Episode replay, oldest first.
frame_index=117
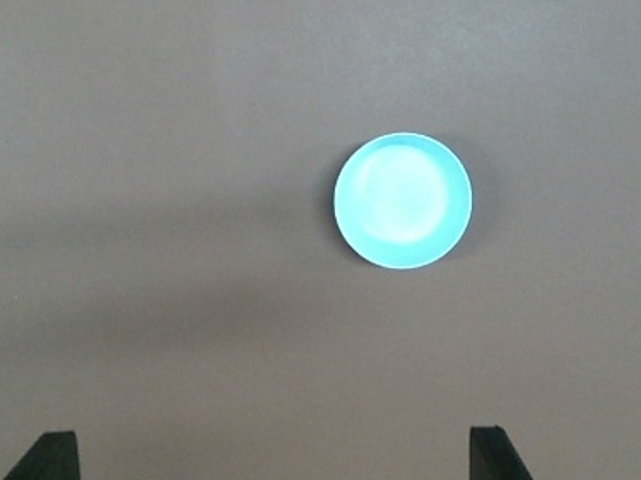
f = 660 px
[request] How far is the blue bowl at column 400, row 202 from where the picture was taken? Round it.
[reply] About 61 centimetres.
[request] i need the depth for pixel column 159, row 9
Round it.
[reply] It's 59 centimetres away.
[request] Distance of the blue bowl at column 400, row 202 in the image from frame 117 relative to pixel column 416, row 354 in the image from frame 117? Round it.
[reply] Straight line: 15 centimetres.
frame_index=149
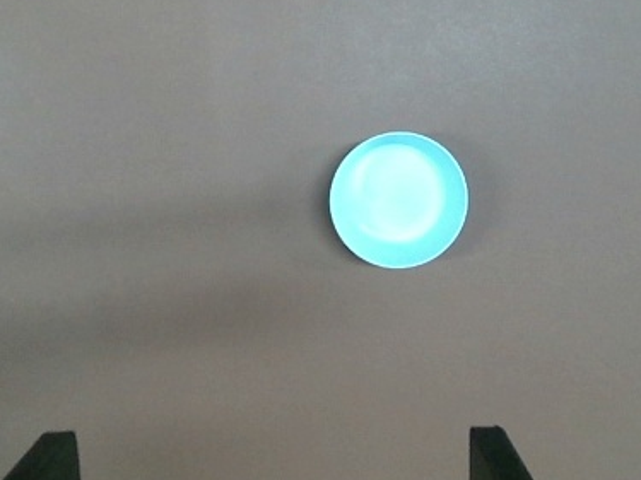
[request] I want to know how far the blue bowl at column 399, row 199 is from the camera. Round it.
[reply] 60 centimetres or so.
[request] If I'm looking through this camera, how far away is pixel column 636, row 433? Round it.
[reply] 66 centimetres.
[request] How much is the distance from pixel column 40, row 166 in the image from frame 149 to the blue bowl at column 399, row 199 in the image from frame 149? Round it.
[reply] It comes to 34 centimetres.
